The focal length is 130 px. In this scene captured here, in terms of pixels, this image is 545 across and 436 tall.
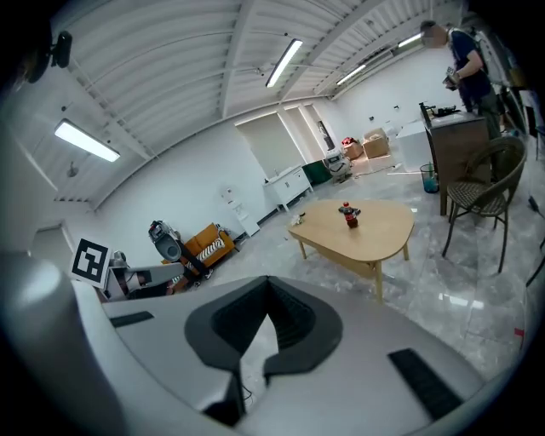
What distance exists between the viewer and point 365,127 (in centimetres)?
394.7

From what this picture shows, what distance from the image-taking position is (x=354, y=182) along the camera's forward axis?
226.3cm

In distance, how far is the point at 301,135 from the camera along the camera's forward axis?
144.50 inches

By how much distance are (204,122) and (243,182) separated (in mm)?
1737

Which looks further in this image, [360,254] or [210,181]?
[210,181]

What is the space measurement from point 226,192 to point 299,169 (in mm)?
1829

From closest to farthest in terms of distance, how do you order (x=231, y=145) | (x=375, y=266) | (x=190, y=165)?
(x=375, y=266)
(x=190, y=165)
(x=231, y=145)

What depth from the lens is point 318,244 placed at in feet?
2.43

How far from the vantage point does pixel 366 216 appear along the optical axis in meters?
0.68

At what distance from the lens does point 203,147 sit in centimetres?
258.9

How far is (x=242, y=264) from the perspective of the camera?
1946mm

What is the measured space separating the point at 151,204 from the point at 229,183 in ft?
6.05

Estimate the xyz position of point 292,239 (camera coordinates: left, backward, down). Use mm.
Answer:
(-312, -1816, 346)

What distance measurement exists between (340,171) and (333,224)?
96.18 inches

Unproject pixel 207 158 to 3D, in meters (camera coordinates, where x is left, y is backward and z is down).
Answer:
(1.446, -2.638, -1.298)

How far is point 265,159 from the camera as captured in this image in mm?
3336

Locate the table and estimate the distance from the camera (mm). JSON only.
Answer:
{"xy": [362, 227], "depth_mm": 630}

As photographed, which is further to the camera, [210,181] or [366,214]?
[210,181]
